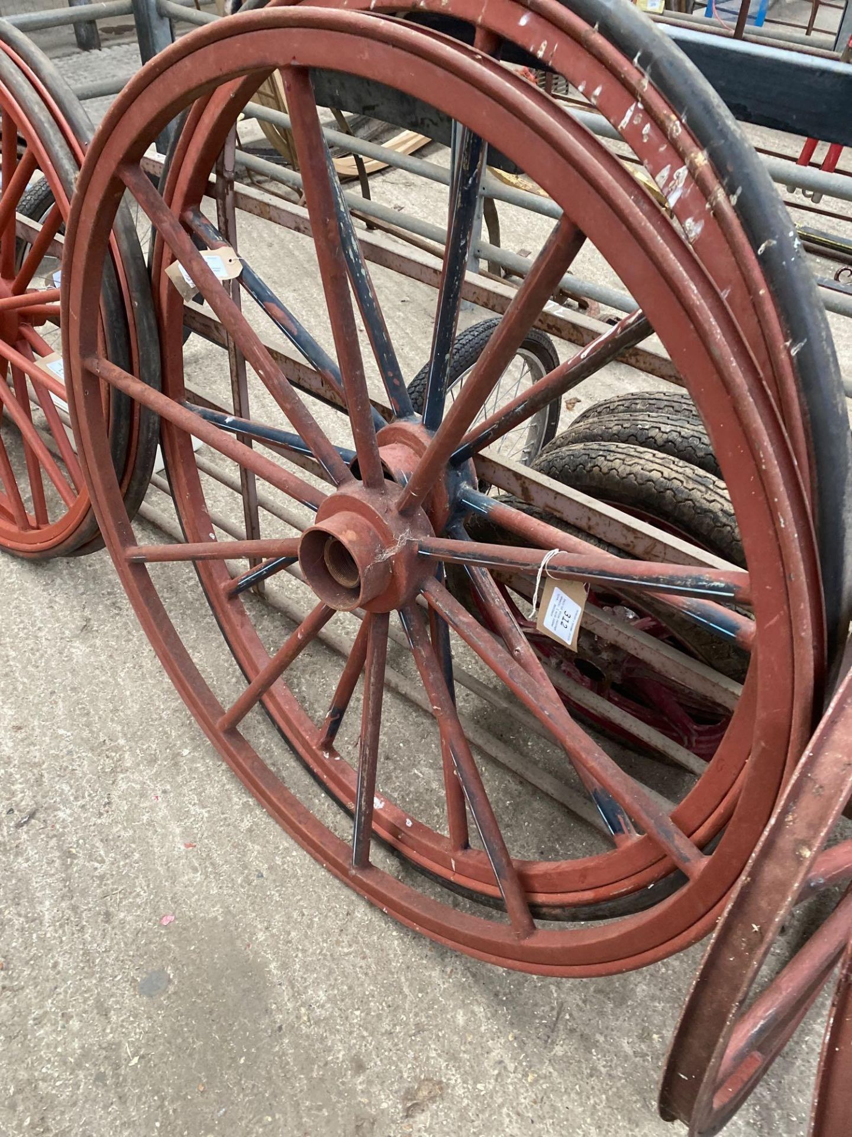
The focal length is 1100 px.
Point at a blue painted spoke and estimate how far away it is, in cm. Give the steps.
Pixel: (452, 270)
Edge pixels: (429, 429), (473, 133)
Span in the image = sqrt((473 - 429)^2 + (429 - 133)^2) = 299 px
True span: about 35.9 cm
Distance from the camera = focal length * true span / span in the image = 1100 * 35.9 / 299 = 132.1 cm
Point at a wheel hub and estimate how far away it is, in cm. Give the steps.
Pixel: (365, 551)
Edge pixels: (341, 611), (391, 482)
Span in the image = sqrt((391 - 341)^2 + (611 - 482)^2) = 138 px
True span: about 17.9 cm
Distance from the camera = focal length * true span / span in the image = 1100 * 17.9 / 138 = 142.7 cm
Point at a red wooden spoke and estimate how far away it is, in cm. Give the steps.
Pixel: (332, 265)
Edge pixels: (294, 67), (376, 487)
Span in the image = sqrt((376 - 294)^2 + (487 - 67)^2) = 428 px
True span: about 50.0 cm
Distance from the camera = focal length * true span / span in the image = 1100 * 50.0 / 428 = 128.5 cm
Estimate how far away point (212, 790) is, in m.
1.98
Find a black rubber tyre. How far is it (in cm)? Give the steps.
Pixel: (651, 490)
Edge pixels: (551, 447), (738, 529)
Span in the image = sqrt((738 - 551)^2 + (529 - 447)^2) = 204 px
True span: about 29.5 cm
Distance from the camera = focal length * true span / span in the image = 1100 * 29.5 / 204 = 159.1 cm
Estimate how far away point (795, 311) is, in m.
1.06
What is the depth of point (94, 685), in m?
2.15
